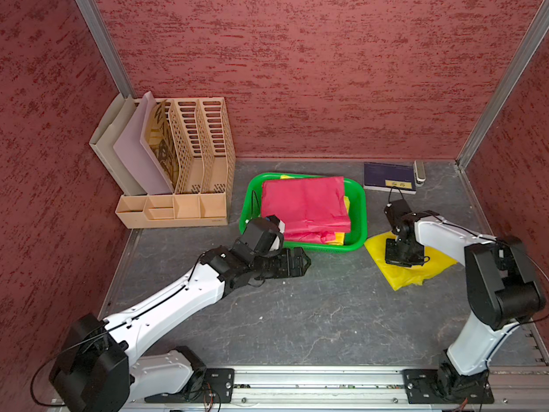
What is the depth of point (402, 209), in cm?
81.2
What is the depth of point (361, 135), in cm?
118.0
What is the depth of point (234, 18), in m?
0.856
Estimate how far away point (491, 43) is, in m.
0.917
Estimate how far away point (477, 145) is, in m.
1.178
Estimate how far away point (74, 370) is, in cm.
43.2
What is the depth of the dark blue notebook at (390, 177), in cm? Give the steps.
Endpoints: (364, 175), (415, 179)
True size ≈ 18.3 cm
Size in pixels = √((415 − 364)² + (179 − 175)²) = 51 px
Focal length ≈ 320 px
Depth = focal length × true size / size in pixels = 320 × 18.3 / 51 = 114.8 cm
